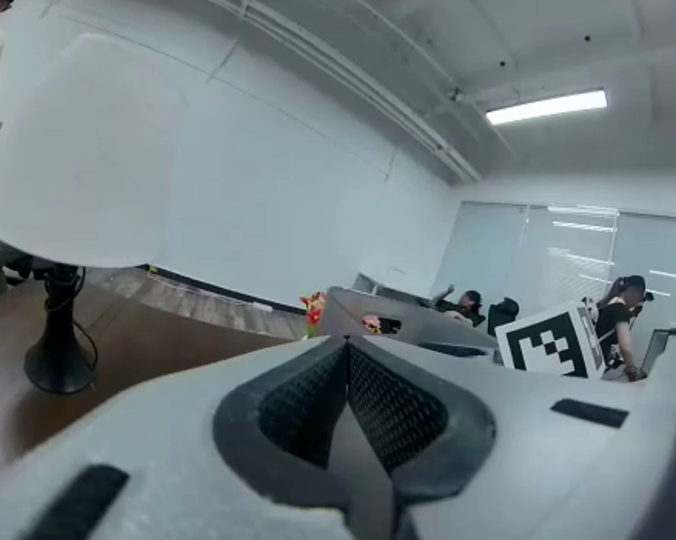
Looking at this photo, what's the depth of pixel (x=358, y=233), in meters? 2.987
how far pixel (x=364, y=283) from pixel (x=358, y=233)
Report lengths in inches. 28.9
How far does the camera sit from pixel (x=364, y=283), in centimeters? 325.6
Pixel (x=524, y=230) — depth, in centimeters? 246.0
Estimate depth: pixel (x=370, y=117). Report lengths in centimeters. 262.2
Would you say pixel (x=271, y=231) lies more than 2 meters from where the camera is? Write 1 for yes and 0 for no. 1
